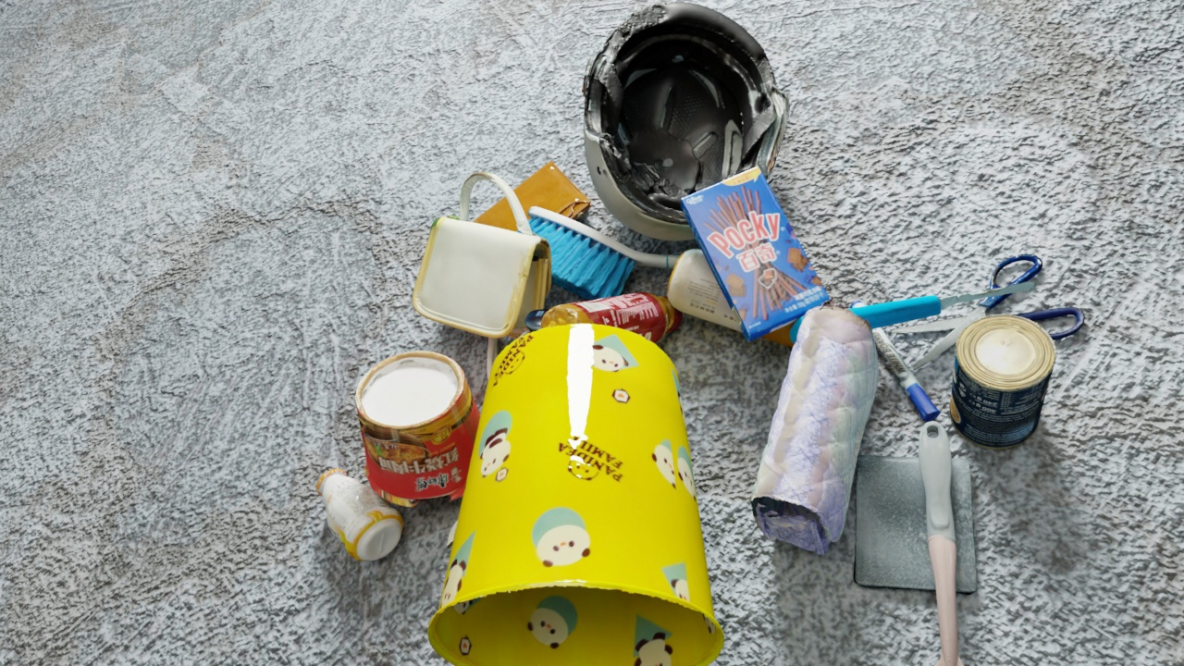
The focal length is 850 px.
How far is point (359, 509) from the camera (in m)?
0.855
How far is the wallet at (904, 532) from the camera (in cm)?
73.6
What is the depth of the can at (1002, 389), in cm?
73.0
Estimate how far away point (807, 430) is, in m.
0.705
